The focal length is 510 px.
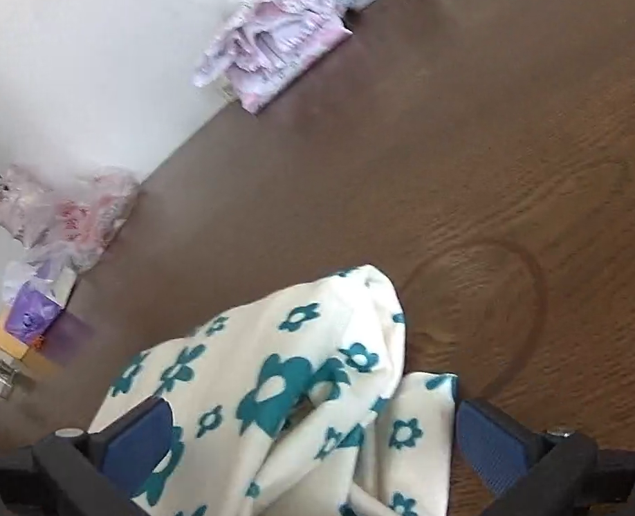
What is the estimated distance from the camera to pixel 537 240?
185 millimetres

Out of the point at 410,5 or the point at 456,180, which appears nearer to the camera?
the point at 456,180

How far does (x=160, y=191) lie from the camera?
2.472 feet

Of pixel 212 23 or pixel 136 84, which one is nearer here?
pixel 212 23

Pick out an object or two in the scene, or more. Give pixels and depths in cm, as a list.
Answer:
- vase [23, 205]: 95.3 cm

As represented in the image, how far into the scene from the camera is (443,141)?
27.5 centimetres

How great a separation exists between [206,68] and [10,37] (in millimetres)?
493

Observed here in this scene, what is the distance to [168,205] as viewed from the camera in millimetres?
656

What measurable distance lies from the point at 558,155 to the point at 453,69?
5.66 inches

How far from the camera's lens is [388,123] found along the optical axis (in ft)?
1.11

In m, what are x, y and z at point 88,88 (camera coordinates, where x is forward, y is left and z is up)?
(0.834, 0.410, 0.309)

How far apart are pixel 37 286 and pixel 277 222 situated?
2.044 feet

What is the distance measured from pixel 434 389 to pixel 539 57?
20.6cm

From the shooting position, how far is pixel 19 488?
0.230 ft

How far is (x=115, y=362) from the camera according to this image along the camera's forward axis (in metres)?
0.45

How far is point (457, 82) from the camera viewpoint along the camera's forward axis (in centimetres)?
30.5

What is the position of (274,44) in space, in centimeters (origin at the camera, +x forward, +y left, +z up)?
(55.4, 4.9, 24.3)

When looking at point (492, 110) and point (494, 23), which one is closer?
point (492, 110)
